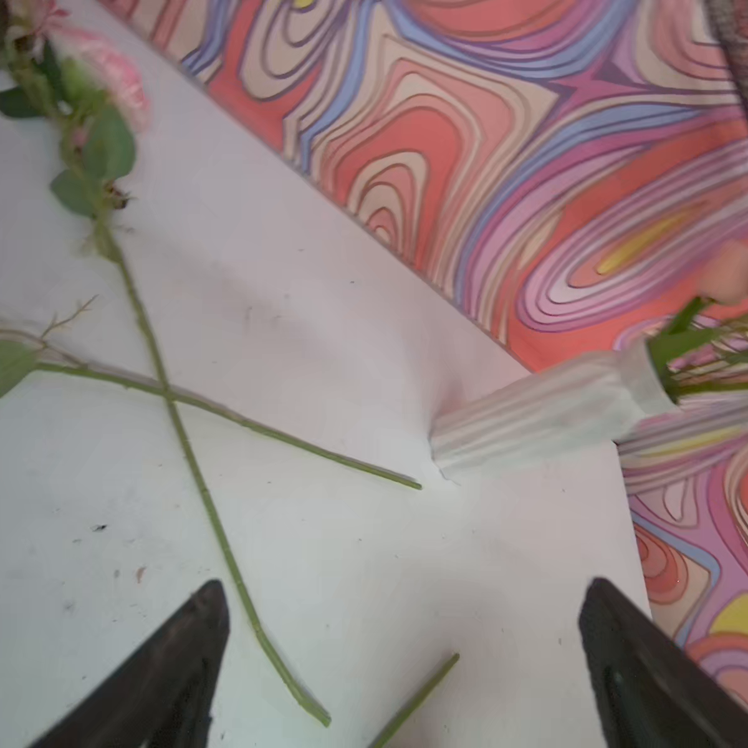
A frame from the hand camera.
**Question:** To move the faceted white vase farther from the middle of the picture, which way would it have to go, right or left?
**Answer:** right

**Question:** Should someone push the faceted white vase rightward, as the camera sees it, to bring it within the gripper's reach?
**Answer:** no

